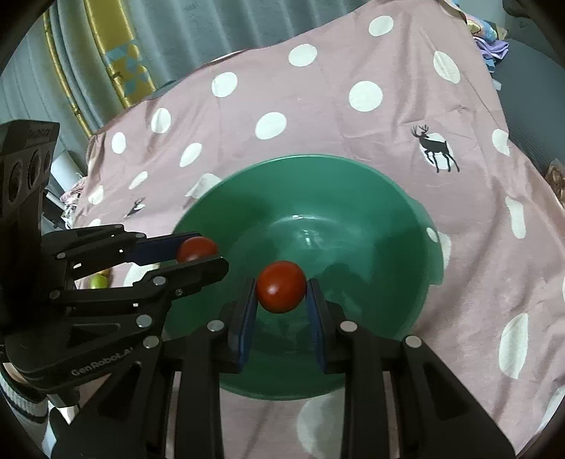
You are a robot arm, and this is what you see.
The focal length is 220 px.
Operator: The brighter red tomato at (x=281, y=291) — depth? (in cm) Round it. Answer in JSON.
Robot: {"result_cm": 11}
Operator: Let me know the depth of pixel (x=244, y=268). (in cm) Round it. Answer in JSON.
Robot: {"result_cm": 23}
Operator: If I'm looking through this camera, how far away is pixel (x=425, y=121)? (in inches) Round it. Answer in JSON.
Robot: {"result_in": 11}
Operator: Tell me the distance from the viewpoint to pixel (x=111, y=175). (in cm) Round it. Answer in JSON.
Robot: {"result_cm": 52}
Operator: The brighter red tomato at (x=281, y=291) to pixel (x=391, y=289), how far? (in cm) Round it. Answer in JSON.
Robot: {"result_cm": 10}
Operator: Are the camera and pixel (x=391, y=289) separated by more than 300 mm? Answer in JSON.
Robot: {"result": false}
